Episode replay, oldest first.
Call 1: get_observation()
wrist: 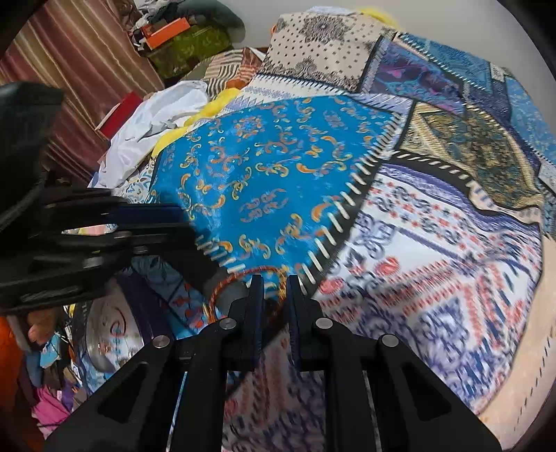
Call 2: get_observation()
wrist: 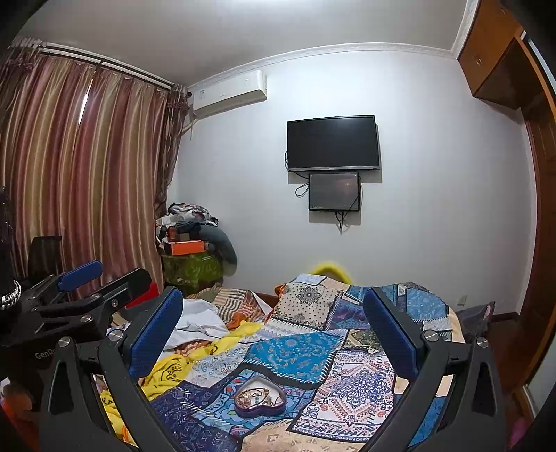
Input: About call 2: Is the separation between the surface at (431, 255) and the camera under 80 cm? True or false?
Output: false
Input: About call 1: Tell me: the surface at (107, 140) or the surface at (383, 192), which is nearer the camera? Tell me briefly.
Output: The surface at (383, 192).
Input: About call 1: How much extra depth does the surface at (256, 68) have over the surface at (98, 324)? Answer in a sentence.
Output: My estimate is 51.9 cm.
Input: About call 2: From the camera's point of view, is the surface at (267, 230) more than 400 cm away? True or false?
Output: false
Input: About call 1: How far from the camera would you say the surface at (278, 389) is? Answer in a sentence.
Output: Its depth is about 9.4 cm.
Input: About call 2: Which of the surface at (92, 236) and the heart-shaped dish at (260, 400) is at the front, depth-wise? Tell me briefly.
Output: The heart-shaped dish at (260, 400), by the look of it.
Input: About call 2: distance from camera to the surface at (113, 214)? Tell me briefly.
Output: Close to 153.1 cm.
